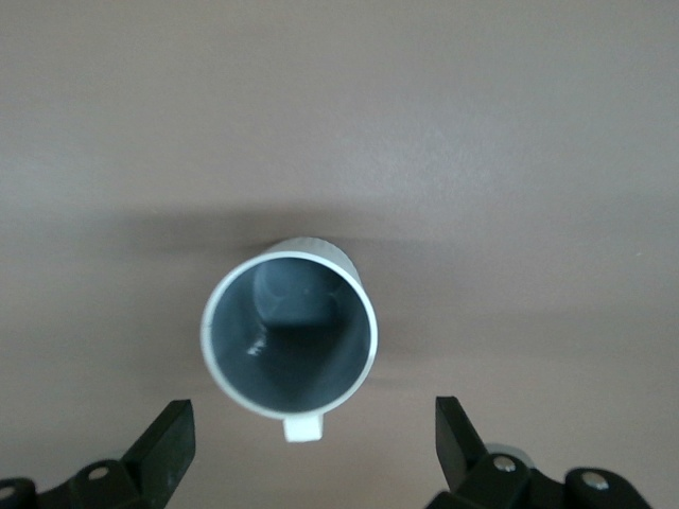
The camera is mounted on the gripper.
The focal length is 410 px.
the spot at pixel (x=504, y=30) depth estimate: 9.9 inches
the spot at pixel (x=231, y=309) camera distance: 9.1 inches
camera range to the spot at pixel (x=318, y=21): 9.8 inches
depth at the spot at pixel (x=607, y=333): 11.1 inches
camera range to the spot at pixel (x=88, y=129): 10.2 inches
